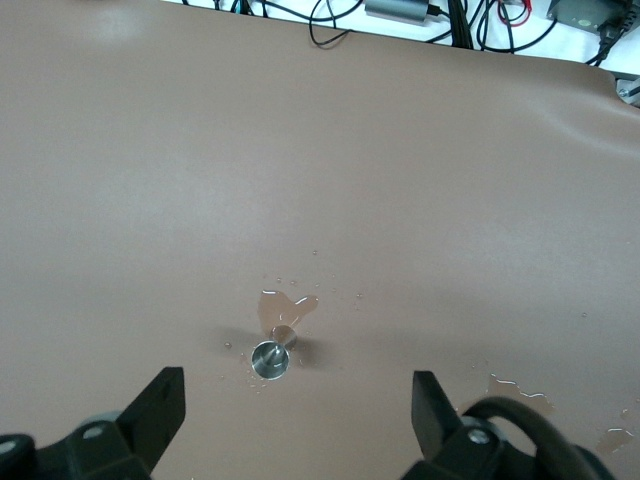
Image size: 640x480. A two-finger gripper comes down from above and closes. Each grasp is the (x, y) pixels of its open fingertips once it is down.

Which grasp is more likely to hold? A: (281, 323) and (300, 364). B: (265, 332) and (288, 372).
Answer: B

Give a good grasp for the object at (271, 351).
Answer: [[250, 343], [295, 367]]

